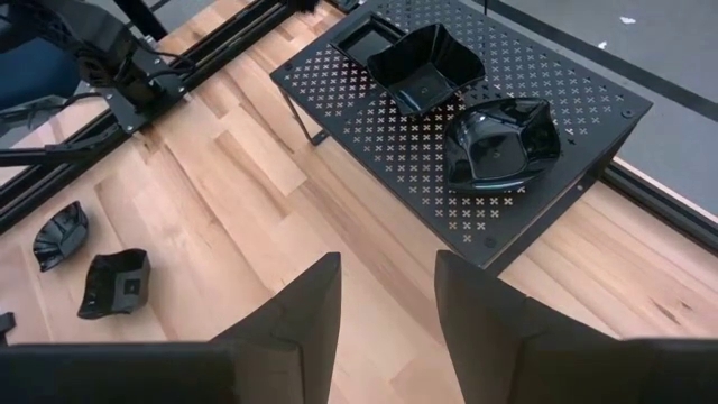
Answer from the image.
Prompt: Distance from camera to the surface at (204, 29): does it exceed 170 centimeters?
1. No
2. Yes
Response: 1

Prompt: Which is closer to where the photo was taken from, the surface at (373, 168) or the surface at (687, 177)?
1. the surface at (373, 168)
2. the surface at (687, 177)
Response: 1

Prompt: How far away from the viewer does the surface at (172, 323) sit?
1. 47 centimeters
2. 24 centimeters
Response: 1

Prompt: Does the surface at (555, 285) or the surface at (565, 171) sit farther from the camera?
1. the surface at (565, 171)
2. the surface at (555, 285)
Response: 2

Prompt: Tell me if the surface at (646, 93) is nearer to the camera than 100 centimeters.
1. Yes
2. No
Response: 2

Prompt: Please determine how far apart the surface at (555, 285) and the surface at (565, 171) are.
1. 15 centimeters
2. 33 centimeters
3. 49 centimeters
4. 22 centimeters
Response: 1

